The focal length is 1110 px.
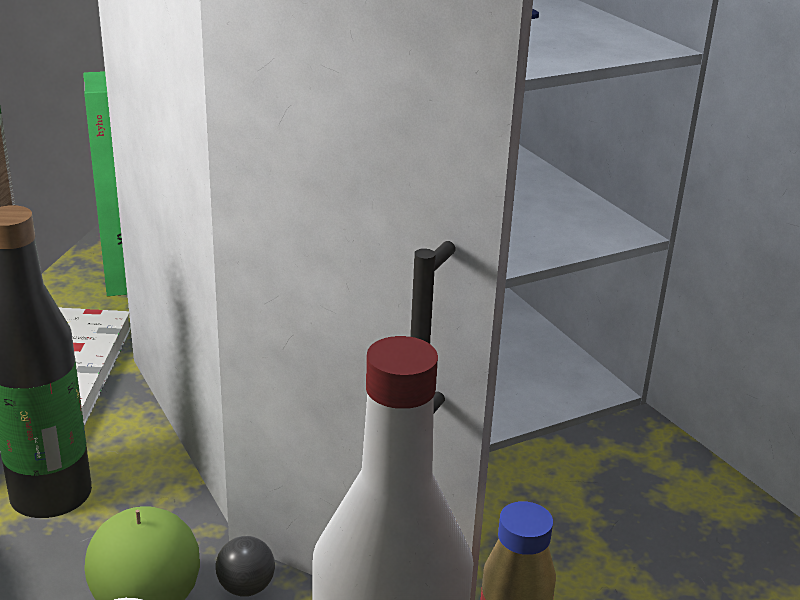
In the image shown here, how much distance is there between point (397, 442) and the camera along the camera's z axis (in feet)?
1.546

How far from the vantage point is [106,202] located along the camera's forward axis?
104.1cm

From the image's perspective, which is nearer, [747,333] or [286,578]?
[286,578]

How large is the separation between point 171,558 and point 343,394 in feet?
0.507

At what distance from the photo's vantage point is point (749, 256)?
32.30 inches

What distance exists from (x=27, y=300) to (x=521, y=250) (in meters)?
0.365

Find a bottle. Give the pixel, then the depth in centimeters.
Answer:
(37,383), 75.5 centimeters

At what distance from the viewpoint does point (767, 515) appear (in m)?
0.844

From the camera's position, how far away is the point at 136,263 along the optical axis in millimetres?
904

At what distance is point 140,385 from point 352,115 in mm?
458

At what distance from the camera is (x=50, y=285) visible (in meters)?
1.105

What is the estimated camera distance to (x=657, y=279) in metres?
0.907

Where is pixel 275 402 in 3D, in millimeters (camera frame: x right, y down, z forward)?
(-80, 66, 710)

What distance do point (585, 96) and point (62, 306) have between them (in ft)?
1.743

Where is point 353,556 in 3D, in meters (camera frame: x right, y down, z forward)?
(-0.021, 0.114, 0.494)

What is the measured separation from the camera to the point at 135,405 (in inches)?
36.87

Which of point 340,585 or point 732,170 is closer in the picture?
point 340,585

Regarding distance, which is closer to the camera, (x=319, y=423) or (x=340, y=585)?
(x=340, y=585)
